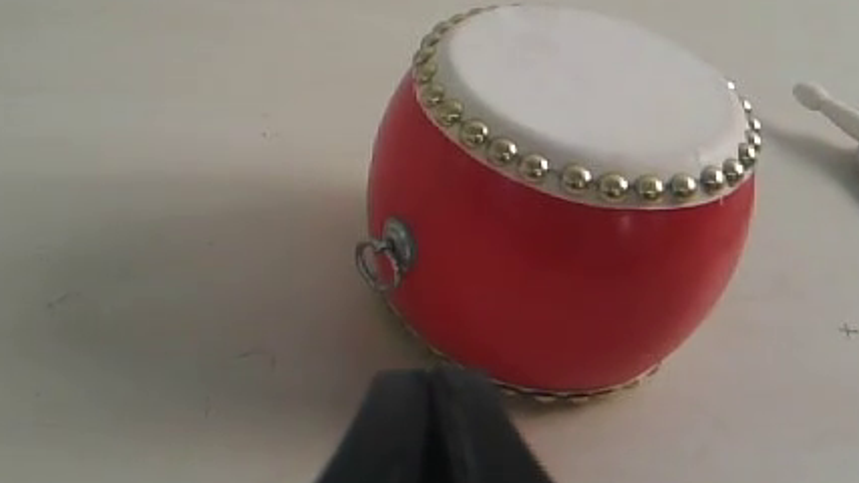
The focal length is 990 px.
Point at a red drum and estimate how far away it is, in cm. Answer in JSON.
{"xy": [564, 164], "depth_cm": 29.8}
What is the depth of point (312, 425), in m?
0.331
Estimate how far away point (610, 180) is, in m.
0.296
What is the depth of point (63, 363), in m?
0.335
